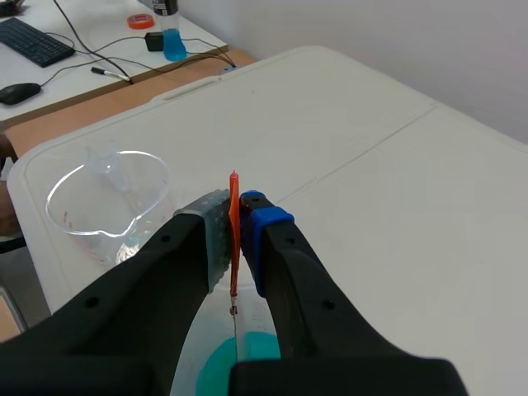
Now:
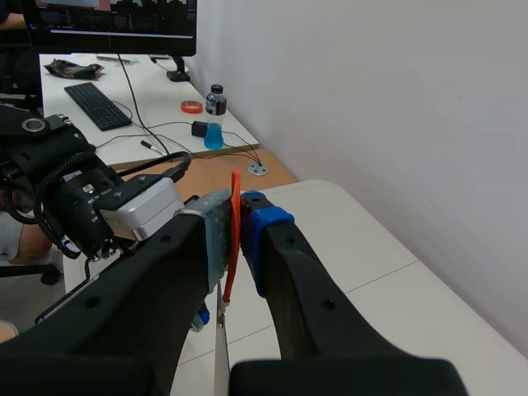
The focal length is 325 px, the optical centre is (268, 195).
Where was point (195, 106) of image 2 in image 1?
[145, 20]
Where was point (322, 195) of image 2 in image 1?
[311, 60]
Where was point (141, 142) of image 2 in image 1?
[91, 69]
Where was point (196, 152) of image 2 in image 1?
[158, 67]
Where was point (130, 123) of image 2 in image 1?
[74, 52]
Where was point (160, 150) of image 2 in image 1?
[116, 73]
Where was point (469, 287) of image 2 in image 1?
[498, 130]
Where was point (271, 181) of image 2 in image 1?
hidden
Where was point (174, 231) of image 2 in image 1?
on the gripper
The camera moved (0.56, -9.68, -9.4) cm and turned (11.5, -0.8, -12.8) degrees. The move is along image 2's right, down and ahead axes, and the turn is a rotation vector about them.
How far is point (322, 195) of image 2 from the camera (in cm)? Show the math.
Same point in image 1: (311, 60)
Lens distortion: small
With the camera's turn undone = (311, 60) rotated by (-11.5, 0.8, 12.8) degrees = (333, 143)
Parallax in y = 143 - 195 = -52 px
Pixels from centre = 143 - 195 = -52 px
Depth = (focal length * move down - pixels from centre * move ahead) / parallax = (325 * (-9.68) - (-52) * (-9.4)) / (-52) = (-3146 - 488.8) / (-52) = -3634.8 / (-52) = 69.9 cm
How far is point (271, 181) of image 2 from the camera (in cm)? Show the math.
Same point in image 1: hidden, so can't triangulate
Estimated depth ≈ 108.0 cm
